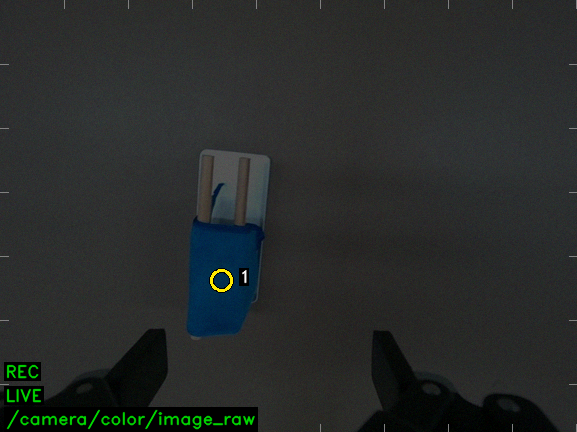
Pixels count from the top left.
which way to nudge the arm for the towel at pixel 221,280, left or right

Left.

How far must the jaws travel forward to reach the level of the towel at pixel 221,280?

283 mm.

